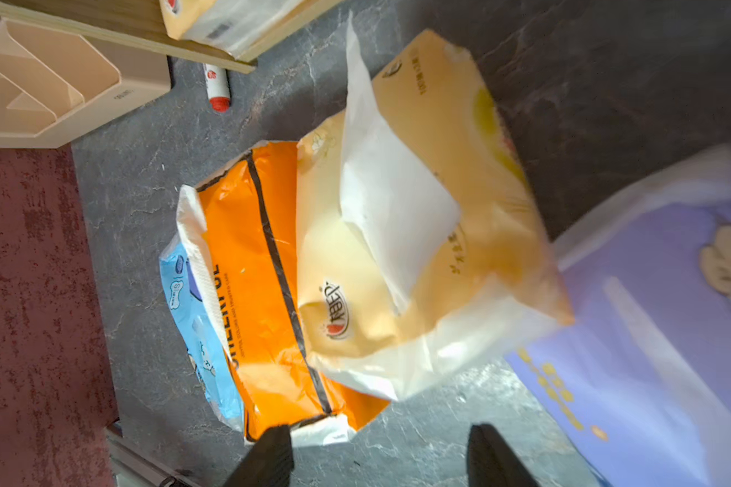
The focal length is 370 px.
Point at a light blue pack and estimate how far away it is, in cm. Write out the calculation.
Pixel: (176, 275)
Opposite edges: (164, 248), (236, 429)
Apparent size = √((236 - 164)² + (429 - 248)²) = 195 px
Actual size ≈ 15.2 cm
Distance from the camera = focal length × actual size / apparent size = 370 × 15.2 / 195 = 28.8 cm
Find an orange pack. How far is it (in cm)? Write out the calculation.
Pixel: (238, 224)
Opposite edges: (226, 167), (325, 443)
Apparent size = √((325 - 226)² + (443 - 167)²) = 293 px
Actual size ≈ 14.9 cm
Distance from the camera = focal length × actual size / apparent size = 370 × 14.9 / 293 = 18.8 cm
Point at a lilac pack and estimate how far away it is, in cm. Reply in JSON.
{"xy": [720, 383], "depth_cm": 10.3}
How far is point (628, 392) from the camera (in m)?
0.12
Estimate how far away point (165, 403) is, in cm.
45.3
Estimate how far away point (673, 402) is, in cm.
10.9
